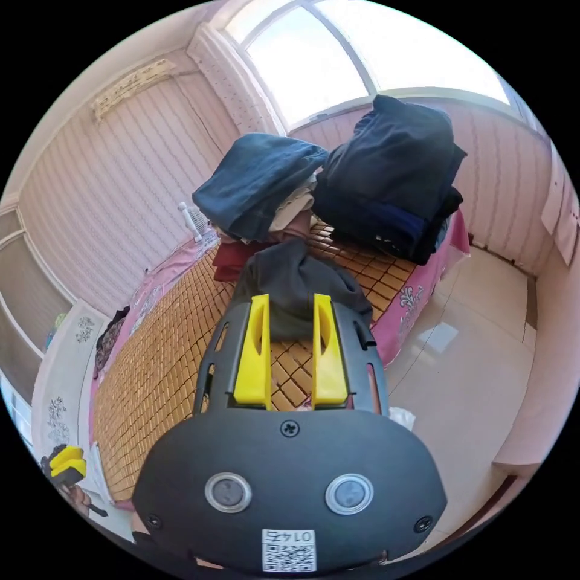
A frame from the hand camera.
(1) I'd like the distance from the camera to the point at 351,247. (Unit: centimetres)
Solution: 48.0 cm.
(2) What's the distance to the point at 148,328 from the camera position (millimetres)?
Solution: 816 mm.
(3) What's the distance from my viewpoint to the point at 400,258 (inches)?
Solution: 14.8 in.
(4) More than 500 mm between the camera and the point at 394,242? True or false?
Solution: False.
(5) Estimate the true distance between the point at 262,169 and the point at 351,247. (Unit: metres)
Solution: 0.347 m.
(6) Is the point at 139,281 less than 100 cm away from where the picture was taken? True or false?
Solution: False.
